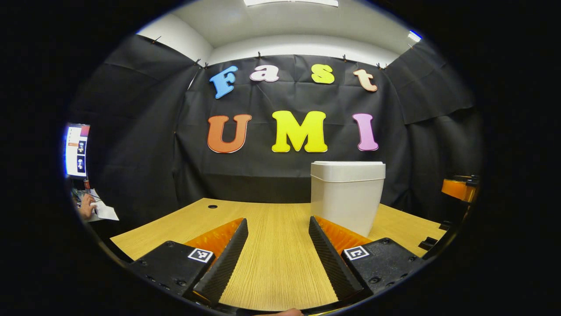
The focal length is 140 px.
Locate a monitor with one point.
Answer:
[76, 151]

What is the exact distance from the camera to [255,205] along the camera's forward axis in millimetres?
721

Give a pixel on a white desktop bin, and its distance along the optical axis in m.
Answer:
(347,197), 0.284 m

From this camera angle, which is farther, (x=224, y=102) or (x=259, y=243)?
(x=224, y=102)

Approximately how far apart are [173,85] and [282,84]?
2.713ft

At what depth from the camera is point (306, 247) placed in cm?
32.6

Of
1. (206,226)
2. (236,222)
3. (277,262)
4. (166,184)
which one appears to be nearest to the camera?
(236,222)

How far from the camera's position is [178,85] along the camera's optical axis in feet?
2.314

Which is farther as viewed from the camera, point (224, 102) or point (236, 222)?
point (224, 102)

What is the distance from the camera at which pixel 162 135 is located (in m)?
0.660

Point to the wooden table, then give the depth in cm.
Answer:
(271, 263), 25.0 cm

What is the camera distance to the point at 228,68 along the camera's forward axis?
2.755 ft

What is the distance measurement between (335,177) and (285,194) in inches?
20.33

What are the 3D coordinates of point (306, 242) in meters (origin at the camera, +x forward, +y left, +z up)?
(0.350, -0.081, -0.278)

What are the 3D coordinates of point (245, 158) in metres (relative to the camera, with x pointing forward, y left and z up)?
(0.788, 0.195, 0.022)

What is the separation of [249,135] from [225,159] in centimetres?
21.2

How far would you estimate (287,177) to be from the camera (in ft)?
2.522

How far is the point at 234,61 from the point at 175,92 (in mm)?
558

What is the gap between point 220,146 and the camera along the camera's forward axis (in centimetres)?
79.3

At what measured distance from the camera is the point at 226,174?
773mm
